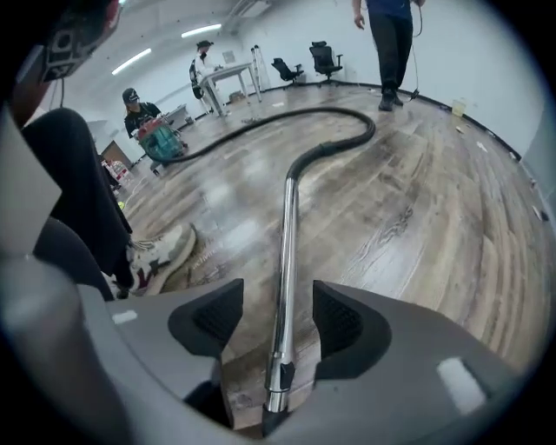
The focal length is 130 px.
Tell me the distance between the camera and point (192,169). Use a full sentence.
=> The depth of point (192,169) is 673 millimeters.
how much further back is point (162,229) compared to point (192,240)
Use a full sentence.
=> The extra depth of point (162,229) over point (192,240) is 108 millimeters.
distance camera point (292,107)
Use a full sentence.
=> The depth at point (292,107) is 1062 millimeters.
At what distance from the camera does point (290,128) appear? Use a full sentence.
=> The range from the camera to point (290,128) is 675 millimeters.
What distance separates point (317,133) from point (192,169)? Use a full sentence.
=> The distance of point (317,133) from point (192,169) is about 719 millimeters.
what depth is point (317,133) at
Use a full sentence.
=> Looking through the camera, point (317,133) is about 561 millimeters away.
